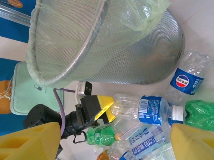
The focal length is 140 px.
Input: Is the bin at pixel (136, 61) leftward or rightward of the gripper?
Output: Aligning the TCP with the bin at pixel (136, 61) requires a shift to the right.
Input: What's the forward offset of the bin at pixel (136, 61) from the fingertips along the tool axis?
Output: The bin at pixel (136, 61) lies ahead of the gripper tips, along the gripper axis, by 6.3in.
